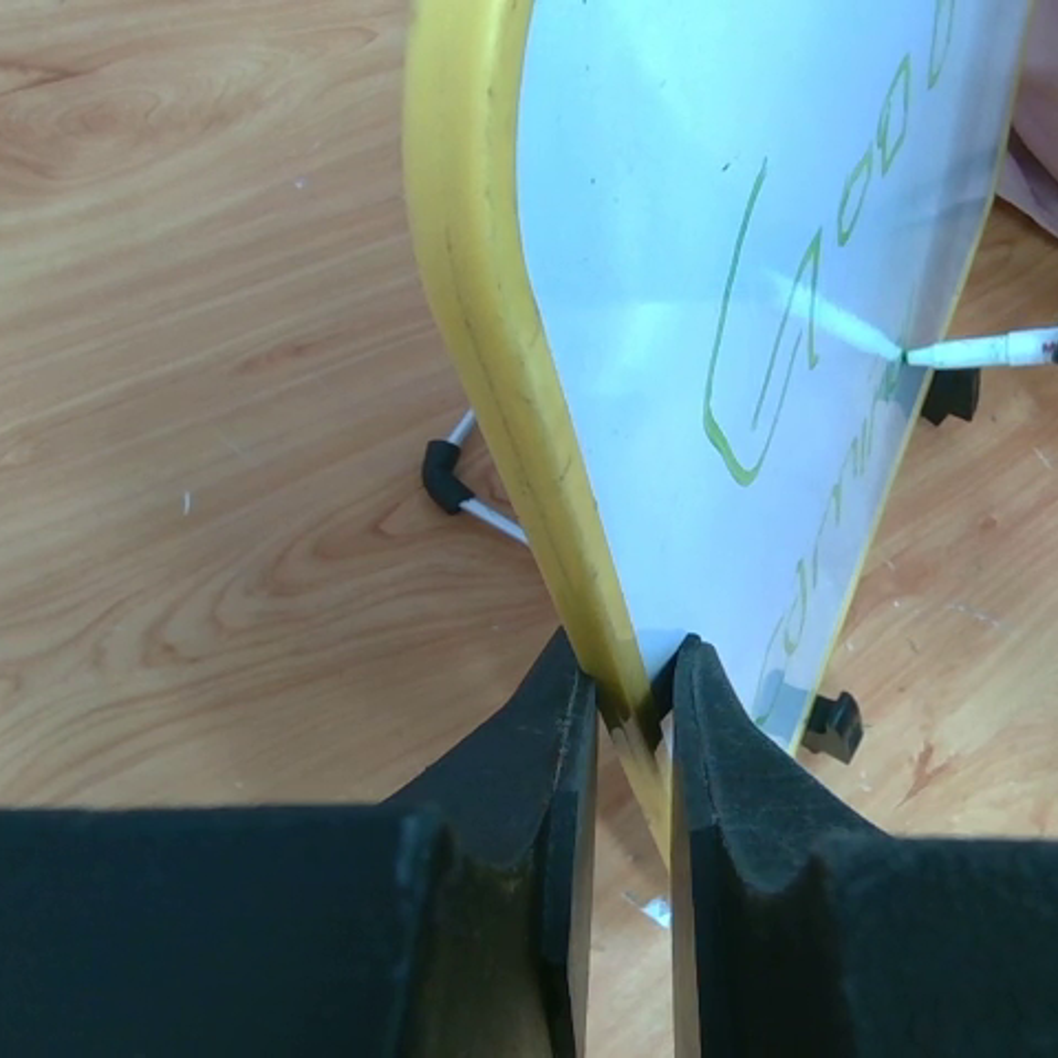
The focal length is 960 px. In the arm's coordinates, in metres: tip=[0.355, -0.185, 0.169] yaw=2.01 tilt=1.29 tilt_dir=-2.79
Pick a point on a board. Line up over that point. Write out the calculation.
Board: at (702, 170)
Going straight down, the gripper lands at: (633, 657)
Offset right in the picture ≈ -0.014 m, ignoring height (the point only appears right of the landing spot because of the viewpoint)
Offset up in the picture ≈ 0.033 m
Picture right, in the arm's axes = (cos(yaw), sin(yaw)) = (cos(2.01), sin(2.01)) = (-0.425, 0.905)
Picture up, in the arm's axes = (-sin(yaw), cos(yaw)) = (-0.905, -0.425)
Move = offset right × picture right + offset up × picture up = -0.014 × (-0.425, 0.905) + 0.033 × (-0.905, -0.425) = (-0.024, -0.027) m
Goal = tip + move = (0.355, -0.185) + (-0.024, -0.027) = (0.331, -0.212) m
Length of the move = √((-0.024)² + (-0.027)²) = 0.036 m
Lined up to begin with (within 0.02 m)? 0.036 ≥ 0.02, so no
